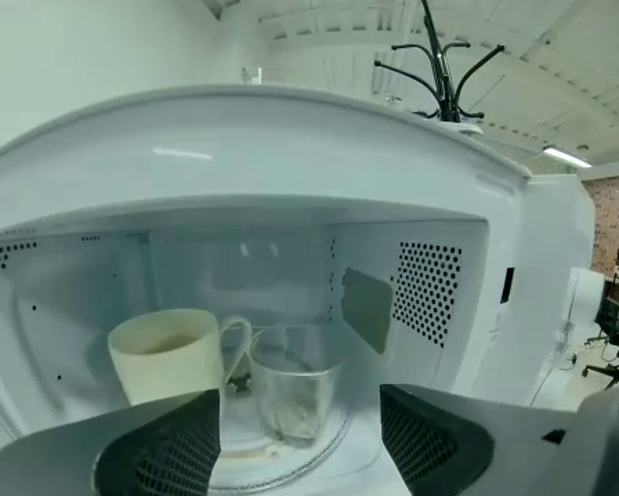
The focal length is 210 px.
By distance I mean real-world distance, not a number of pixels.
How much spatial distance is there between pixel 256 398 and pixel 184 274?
215 millimetres

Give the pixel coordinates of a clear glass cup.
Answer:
(296, 384)

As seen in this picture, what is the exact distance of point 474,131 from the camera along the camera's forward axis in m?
0.32

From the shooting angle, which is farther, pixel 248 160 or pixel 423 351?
pixel 423 351

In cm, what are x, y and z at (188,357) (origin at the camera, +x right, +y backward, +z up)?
(-8.1, -11.4, -7.1)

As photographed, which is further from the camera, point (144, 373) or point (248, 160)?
point (144, 373)

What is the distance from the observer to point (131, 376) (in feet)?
0.31

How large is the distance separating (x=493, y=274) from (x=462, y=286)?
0.02 meters

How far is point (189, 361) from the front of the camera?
4.52 inches

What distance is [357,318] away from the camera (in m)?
0.23

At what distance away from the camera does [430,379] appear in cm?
11.5

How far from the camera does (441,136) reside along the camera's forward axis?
7.6 centimetres

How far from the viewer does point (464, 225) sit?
10.4 centimetres

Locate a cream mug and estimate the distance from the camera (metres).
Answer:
[163, 358], 0.103 metres

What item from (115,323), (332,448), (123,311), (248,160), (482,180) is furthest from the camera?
(123,311)

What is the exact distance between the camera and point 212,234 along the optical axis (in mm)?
295

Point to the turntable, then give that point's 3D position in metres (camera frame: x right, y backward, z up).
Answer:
(278, 467), at (-0.021, -0.096, -0.152)

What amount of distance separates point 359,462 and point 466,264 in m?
0.16

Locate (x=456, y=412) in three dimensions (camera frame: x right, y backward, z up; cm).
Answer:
(4.4, -4.2, -4.6)

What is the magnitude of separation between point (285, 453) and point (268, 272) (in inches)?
9.43
